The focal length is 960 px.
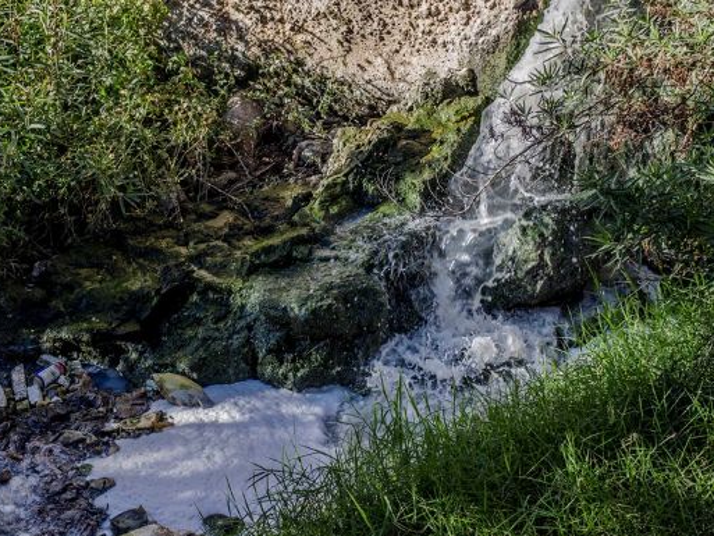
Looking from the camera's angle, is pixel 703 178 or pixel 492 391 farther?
pixel 492 391

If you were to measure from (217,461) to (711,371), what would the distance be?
2.11 meters

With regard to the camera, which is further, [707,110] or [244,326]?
[244,326]

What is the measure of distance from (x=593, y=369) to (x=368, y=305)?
4.92 feet

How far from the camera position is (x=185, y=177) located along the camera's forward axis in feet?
18.9

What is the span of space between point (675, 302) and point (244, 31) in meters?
3.89

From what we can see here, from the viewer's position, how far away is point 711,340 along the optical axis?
3411 millimetres

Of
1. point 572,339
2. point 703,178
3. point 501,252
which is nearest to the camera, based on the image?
point 703,178

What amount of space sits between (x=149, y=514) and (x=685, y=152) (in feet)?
8.56

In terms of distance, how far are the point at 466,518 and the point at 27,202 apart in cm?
320

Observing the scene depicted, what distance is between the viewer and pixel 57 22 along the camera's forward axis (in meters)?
5.14

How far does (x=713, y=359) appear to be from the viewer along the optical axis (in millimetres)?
3458

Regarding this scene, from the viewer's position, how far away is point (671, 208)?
11.0ft

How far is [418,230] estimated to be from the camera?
5.29 m

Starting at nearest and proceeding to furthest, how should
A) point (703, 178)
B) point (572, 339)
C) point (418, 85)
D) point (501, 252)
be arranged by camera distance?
point (703, 178) → point (572, 339) → point (501, 252) → point (418, 85)

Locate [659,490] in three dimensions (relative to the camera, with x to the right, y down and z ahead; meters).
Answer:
(0.97, 0.72, 3.07)

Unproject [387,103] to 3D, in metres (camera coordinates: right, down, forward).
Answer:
(0.21, -1.12, 6.51)

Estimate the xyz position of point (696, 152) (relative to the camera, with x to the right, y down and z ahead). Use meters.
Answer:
(1.27, -0.43, 3.56)

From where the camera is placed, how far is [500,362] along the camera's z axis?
15.9 feet

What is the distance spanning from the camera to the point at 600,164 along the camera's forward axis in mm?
4643

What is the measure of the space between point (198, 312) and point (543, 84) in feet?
7.06

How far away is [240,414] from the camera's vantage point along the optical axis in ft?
14.9

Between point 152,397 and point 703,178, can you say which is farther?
point 152,397
